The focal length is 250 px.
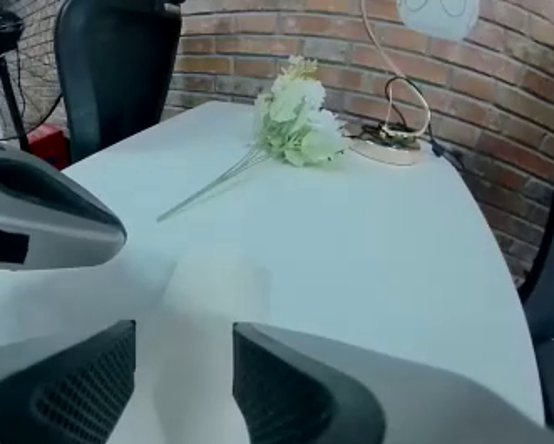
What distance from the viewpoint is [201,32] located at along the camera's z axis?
1.970 ft

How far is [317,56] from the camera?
22.91 inches

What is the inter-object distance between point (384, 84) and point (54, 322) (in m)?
0.738

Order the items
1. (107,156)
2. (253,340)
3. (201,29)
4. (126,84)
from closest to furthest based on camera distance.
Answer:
(253,340) < (107,156) < (126,84) < (201,29)

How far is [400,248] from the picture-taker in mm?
272

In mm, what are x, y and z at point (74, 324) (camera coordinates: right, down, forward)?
(-139, 80, 138)

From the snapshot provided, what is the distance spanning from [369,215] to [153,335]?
26.1 centimetres

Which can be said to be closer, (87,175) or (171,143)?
(87,175)

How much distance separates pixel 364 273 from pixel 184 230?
17.1cm

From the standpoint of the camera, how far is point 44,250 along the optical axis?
0.282 feet

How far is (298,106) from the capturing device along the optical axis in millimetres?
349

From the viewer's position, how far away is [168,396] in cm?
12.7

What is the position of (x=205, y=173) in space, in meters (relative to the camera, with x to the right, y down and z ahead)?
(-0.094, -0.066, 0.328)

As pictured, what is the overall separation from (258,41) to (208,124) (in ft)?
1.022

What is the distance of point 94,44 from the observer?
233mm

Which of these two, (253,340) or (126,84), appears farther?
(126,84)

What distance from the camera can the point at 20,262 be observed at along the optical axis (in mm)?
78

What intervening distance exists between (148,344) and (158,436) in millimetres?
59

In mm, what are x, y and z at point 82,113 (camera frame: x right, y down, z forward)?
(-279, -166, 281)

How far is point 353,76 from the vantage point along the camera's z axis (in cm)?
59.0

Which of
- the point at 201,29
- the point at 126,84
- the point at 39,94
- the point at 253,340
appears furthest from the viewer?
the point at 39,94

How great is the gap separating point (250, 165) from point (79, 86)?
276 mm

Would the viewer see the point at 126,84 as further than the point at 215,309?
Yes
